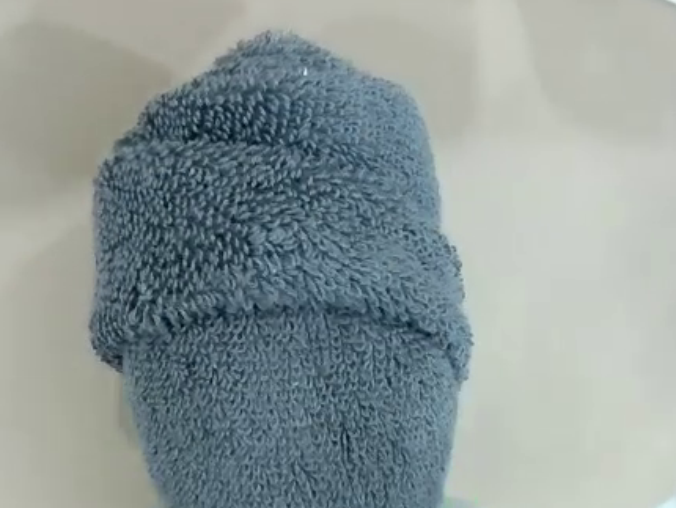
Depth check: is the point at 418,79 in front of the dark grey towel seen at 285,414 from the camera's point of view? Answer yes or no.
No
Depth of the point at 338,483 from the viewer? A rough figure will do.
8 cm
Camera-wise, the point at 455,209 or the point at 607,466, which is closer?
The point at 455,209
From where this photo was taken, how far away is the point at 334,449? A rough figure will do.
8 cm
